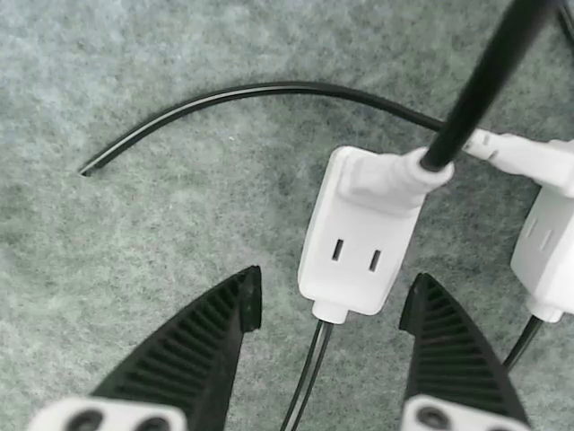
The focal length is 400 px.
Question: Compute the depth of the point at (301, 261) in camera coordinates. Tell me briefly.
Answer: Approximately 0.134 m.

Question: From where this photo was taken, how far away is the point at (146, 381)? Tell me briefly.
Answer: 0.081 m from the camera.

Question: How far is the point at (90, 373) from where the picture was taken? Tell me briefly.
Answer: Estimated at 0.162 m.

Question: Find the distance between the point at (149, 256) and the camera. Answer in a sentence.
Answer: I'd estimate 0.149 m.

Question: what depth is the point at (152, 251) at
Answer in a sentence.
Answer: Its depth is about 0.149 m.

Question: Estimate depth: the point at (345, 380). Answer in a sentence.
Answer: I'd estimate 0.160 m.

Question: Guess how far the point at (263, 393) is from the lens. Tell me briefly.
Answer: 0.162 m.

